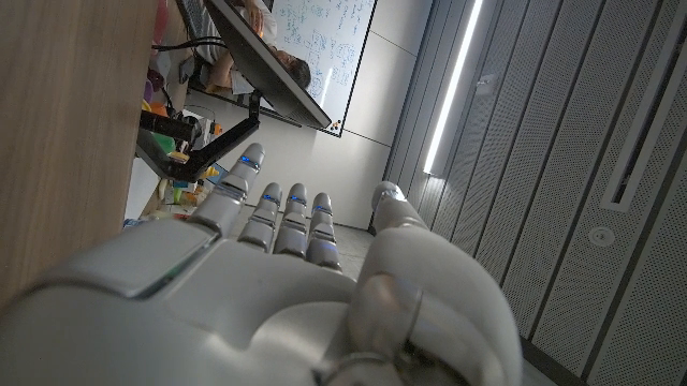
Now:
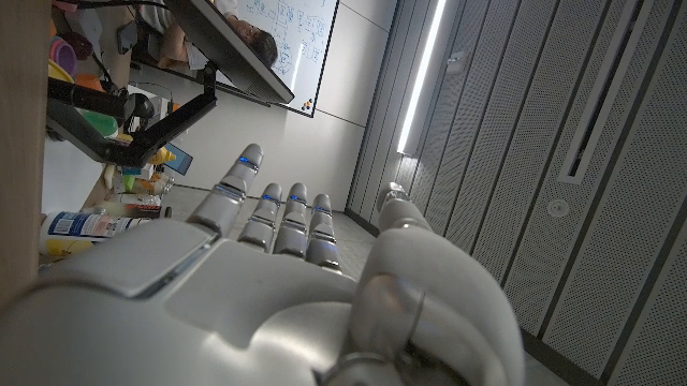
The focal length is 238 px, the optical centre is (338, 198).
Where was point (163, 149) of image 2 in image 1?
[210, 166]
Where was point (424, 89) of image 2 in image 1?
[452, 111]
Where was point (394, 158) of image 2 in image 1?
[420, 178]
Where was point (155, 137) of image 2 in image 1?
[207, 156]
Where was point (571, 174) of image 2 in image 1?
[616, 200]
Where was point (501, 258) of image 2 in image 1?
[537, 290]
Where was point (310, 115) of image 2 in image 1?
[338, 135]
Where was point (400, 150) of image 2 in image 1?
[427, 170]
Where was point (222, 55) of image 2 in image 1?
[267, 83]
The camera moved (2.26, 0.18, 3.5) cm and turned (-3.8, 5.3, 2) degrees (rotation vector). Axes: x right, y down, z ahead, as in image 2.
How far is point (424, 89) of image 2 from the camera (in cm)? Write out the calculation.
Same point in image 1: (452, 111)
Lens distortion: small, but non-square pixels can throw off triangulation
Depth ~ 170.5 cm
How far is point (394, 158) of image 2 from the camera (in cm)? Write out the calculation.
Same point in image 1: (420, 178)
Lens distortion: small
With the camera's turn undone = (420, 178) rotated by (3.8, -5.3, -2) degrees = (396, 160)
Shift in x = 396 - 394 = 2 px, too small to triangulate
Depth ~ 201.2 cm
